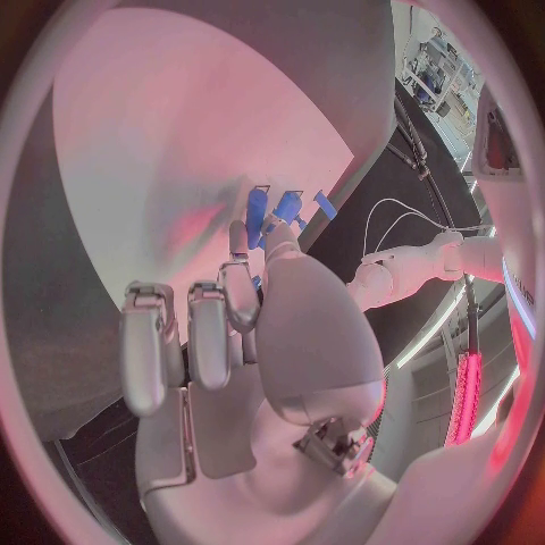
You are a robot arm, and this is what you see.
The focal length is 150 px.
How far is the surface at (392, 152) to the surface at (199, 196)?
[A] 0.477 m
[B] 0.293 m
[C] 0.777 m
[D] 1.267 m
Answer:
C
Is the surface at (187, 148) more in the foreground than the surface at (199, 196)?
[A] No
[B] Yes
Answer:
B
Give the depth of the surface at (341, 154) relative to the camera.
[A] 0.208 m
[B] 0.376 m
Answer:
A
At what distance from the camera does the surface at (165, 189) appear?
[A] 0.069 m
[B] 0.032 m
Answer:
A
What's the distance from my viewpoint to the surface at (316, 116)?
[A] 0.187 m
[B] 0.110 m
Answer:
B
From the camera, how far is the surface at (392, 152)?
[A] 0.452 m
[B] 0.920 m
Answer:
A
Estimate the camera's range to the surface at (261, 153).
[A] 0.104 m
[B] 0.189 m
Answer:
A
